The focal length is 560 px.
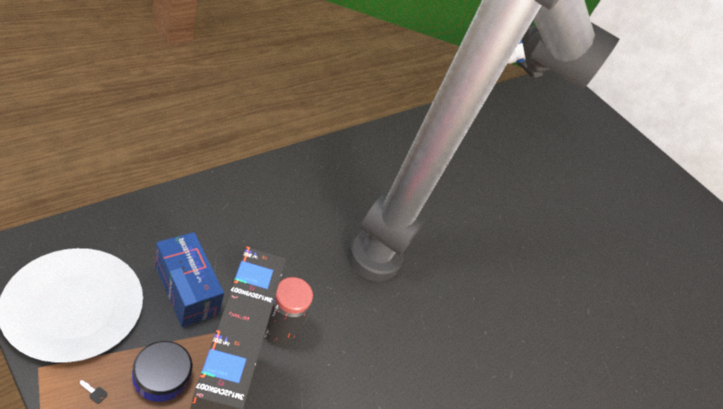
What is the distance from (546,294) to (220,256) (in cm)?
69.5

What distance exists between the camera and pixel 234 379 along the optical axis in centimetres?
59.7

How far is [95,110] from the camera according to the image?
2125 mm

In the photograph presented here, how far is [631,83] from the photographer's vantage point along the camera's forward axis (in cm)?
177.7

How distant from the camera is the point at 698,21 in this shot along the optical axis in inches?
62.27

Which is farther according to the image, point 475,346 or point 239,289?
point 475,346

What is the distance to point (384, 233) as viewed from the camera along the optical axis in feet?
3.309

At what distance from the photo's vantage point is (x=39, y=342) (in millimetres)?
823

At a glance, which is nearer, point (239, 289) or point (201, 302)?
point (239, 289)

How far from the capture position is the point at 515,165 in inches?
58.18

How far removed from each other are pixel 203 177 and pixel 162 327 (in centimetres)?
33.9

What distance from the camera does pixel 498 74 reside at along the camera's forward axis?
28.29 inches

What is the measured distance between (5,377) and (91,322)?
814 mm

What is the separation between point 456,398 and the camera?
98.6 centimetres

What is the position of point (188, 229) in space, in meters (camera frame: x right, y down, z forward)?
(-0.322, 0.047, 1.040)

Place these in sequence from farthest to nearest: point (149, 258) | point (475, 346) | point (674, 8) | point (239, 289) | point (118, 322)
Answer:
point (674, 8) → point (475, 346) → point (149, 258) → point (118, 322) → point (239, 289)

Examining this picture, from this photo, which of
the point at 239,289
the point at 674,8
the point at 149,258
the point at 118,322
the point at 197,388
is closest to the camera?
the point at 197,388

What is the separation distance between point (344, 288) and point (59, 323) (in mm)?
478

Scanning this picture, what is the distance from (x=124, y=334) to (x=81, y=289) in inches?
4.46

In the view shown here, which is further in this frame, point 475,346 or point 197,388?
point 475,346

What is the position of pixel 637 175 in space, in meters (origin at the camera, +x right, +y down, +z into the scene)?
(0.807, -0.086, 1.630)

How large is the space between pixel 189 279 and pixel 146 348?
121 mm

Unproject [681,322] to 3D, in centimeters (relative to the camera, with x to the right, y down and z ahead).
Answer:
(74.0, 27.3, 128.7)
